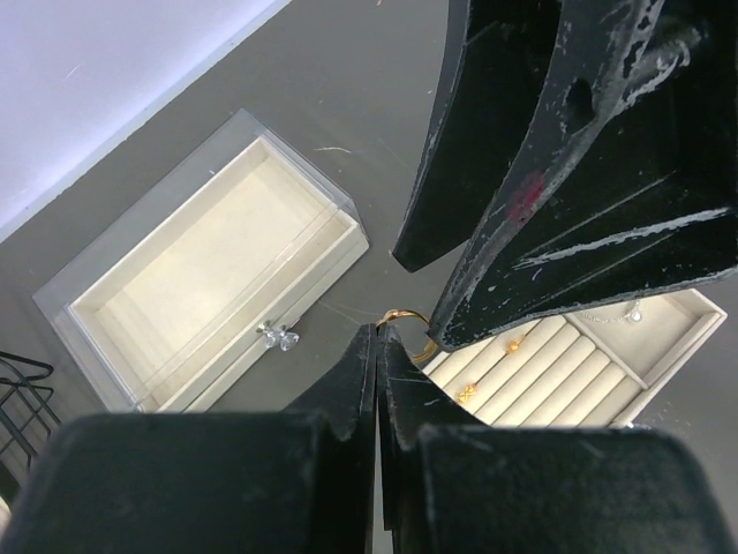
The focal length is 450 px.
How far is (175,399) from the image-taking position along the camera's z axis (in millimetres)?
349

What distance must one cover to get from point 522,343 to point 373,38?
37.9cm

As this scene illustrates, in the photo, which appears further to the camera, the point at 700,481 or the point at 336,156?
the point at 336,156

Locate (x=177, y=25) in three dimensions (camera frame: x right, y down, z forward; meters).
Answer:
(-0.224, -0.284, 0.504)

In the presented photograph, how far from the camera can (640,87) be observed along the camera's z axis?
2.95 inches

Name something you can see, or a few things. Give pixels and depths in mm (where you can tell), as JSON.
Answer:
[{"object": "clear-lidded cream box", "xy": [196, 277]}, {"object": "small gold ring", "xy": [407, 324]}, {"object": "slotted tray", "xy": [554, 375], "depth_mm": 365}]

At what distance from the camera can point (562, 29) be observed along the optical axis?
0.256 feet

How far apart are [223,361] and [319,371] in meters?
0.086

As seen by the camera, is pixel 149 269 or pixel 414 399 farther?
pixel 149 269

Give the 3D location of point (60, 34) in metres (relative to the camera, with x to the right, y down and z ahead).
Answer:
(-0.303, -0.235, 0.430)

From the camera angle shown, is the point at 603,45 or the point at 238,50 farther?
the point at 238,50

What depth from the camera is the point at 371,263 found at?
0.431 metres

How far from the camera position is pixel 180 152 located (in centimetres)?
50.4

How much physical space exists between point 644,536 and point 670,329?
1.352ft

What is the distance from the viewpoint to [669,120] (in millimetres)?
94

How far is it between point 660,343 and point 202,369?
0.372m

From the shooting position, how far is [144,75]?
1.692 ft

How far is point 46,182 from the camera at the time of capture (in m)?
0.515
